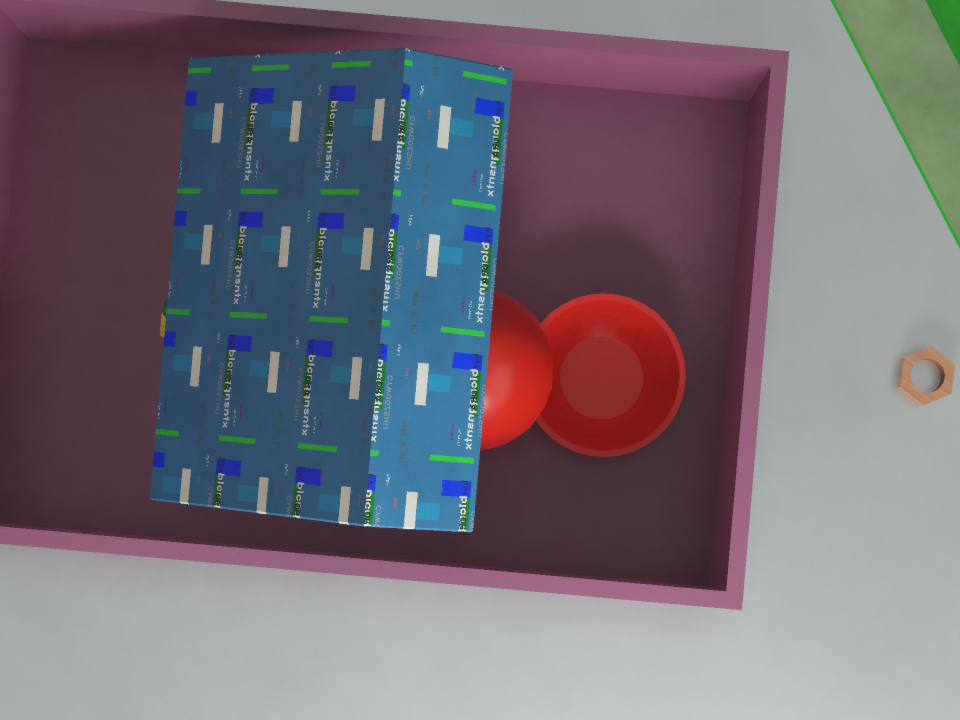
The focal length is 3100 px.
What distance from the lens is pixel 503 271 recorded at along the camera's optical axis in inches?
61.13

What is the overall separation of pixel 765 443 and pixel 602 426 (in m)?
0.083

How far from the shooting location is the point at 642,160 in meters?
1.556

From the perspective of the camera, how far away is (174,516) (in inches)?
60.87

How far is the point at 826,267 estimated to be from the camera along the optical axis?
5.105 ft

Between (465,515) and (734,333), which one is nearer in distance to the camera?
(465,515)

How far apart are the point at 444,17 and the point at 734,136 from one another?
0.158 meters

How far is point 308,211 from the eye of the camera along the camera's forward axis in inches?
53.82

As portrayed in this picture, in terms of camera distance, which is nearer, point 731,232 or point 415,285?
point 415,285

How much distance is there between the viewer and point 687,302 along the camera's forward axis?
1552 millimetres

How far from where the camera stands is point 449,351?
135.3 centimetres

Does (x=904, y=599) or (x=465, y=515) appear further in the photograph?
(x=904, y=599)

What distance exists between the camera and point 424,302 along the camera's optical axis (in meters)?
1.342

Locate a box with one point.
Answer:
[333, 286]

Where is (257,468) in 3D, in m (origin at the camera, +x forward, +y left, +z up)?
(1.379, 0.099, -0.048)

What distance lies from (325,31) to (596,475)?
0.871 ft

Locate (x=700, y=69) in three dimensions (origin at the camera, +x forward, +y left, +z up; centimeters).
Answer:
(146.8, -10.4, 13.7)

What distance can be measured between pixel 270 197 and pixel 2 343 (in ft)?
0.748
